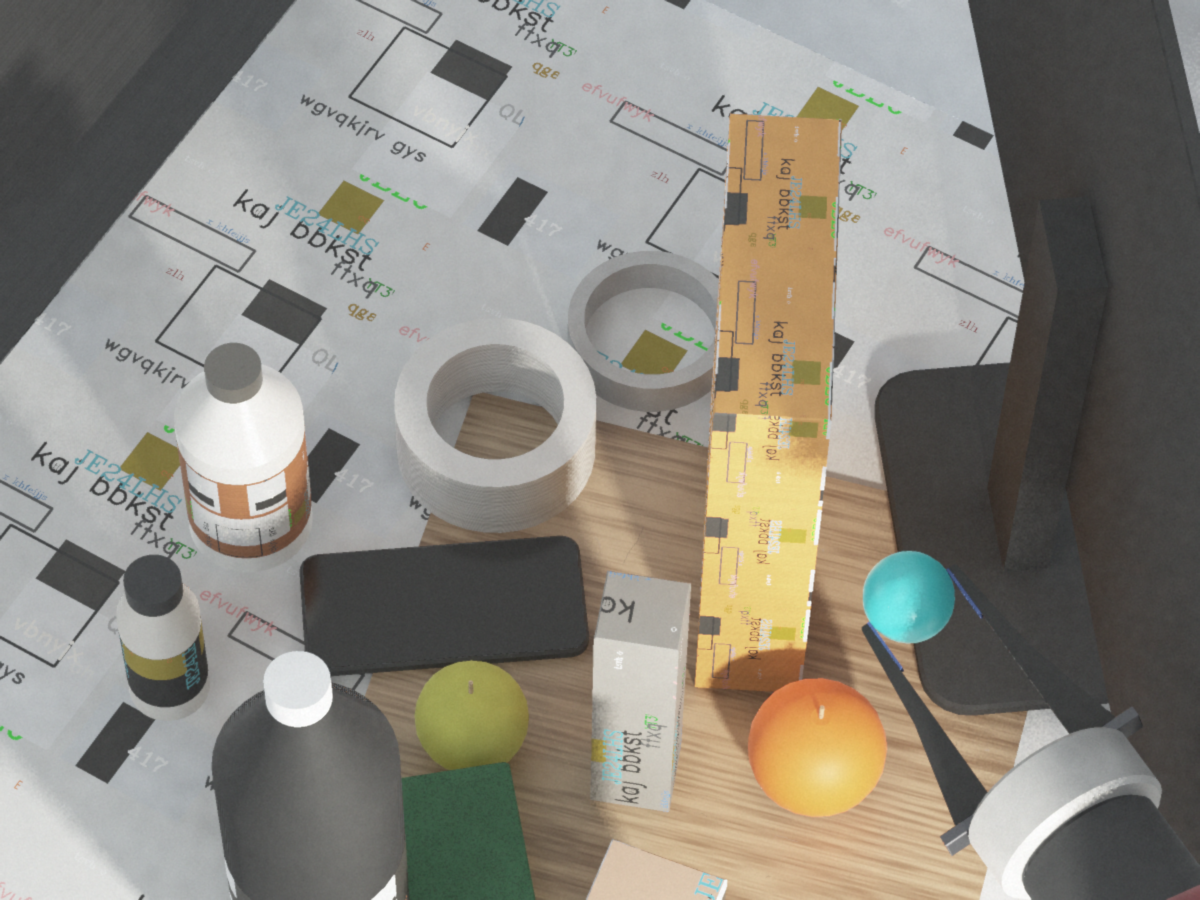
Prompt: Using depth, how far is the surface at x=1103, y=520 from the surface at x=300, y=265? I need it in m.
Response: I'd say 0.53m.

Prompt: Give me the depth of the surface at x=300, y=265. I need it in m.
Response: It's roughly 2.28m from the lens.

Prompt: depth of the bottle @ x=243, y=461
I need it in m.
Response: The bottle @ x=243, y=461 sits about 2.08m away.

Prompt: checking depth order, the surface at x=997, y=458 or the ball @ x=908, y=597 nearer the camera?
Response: Pretty sure it's the ball @ x=908, y=597.

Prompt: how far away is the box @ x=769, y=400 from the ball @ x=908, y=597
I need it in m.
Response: 0.14m or so.

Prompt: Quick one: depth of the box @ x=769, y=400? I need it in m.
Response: I'd say 1.91m.

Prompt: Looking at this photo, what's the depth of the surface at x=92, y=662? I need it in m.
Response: It's about 2.14m away.

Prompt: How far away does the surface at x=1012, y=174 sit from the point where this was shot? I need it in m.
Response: Close to 2.18m.

